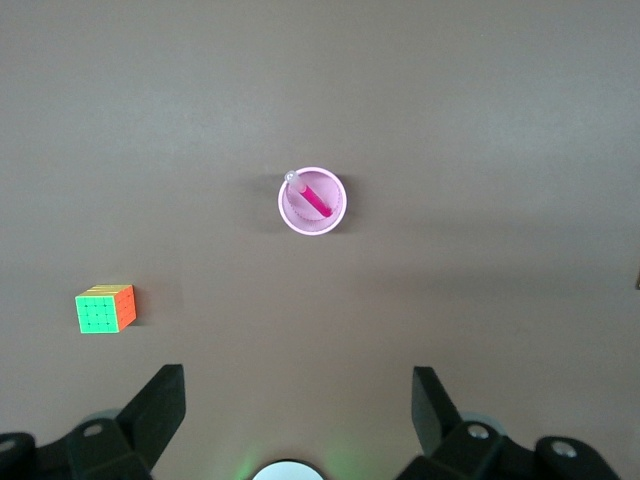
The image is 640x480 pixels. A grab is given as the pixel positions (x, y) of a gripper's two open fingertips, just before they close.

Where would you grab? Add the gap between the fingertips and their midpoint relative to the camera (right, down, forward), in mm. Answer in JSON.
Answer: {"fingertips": [[89, 285], [127, 328]], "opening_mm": 90, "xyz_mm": [-339, 100, 610]}

